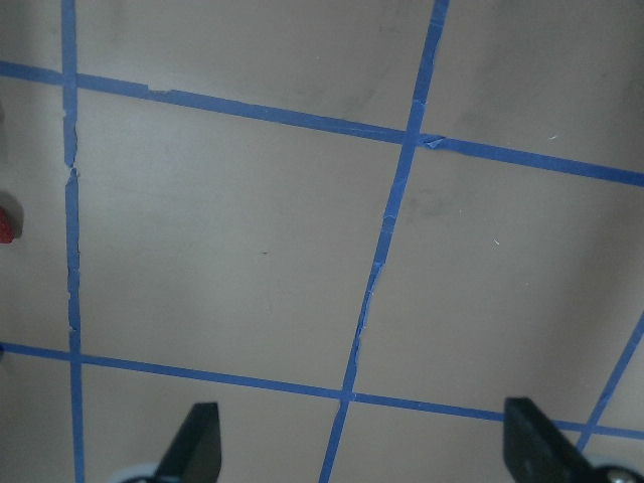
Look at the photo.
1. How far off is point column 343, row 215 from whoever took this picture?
0.360 metres
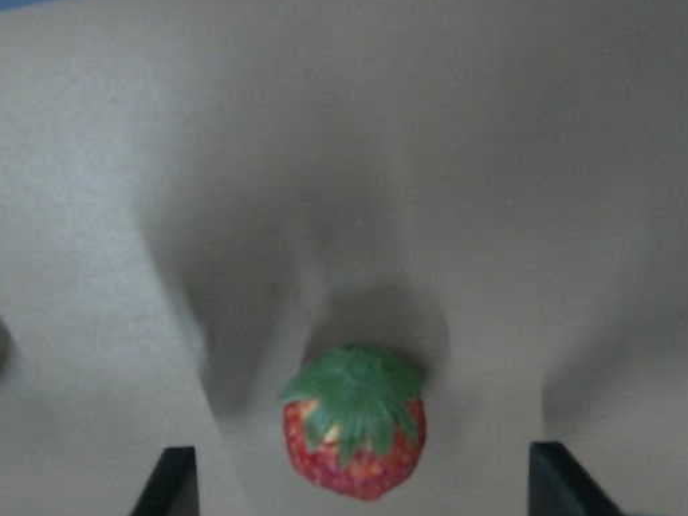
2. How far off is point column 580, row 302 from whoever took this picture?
0.141 metres
